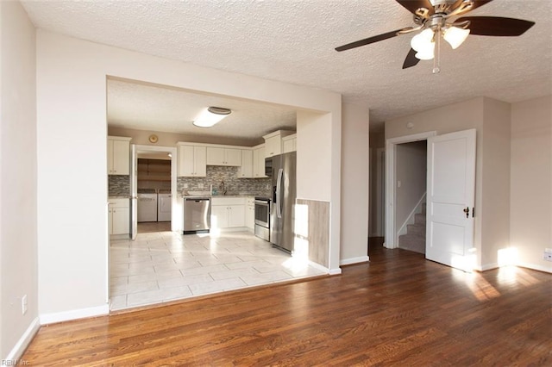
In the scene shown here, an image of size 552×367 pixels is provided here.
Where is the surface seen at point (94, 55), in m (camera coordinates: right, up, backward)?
(-1.61, 1.14, -2.37)

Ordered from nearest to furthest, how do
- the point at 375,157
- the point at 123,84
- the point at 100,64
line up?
the point at 100,64, the point at 123,84, the point at 375,157

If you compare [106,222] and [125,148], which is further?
[125,148]

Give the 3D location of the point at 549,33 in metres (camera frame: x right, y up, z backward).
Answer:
(2.23, 1.23, -2.18)

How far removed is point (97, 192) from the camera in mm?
2393

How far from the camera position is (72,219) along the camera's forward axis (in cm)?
231

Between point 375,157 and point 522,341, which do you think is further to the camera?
point 375,157

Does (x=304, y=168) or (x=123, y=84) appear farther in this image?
(x=304, y=168)

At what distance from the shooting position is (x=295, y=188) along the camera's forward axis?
14.5 feet

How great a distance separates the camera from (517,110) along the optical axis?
158 inches

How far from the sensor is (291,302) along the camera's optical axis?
108 inches

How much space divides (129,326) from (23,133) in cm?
171

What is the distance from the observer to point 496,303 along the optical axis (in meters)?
2.74

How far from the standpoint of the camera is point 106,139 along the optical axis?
2.44 meters

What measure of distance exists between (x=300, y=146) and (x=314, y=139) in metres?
0.36

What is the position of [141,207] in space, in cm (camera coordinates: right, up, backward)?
(-428, -75, -848)

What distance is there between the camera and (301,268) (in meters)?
3.84

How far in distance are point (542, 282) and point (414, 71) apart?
3.09 metres

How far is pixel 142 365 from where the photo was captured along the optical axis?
176 centimetres

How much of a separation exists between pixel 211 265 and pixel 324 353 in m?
2.35

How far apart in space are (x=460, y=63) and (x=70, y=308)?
4377 millimetres

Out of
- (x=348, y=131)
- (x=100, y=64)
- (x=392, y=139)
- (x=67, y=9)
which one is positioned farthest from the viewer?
(x=392, y=139)

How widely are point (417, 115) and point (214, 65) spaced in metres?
3.57
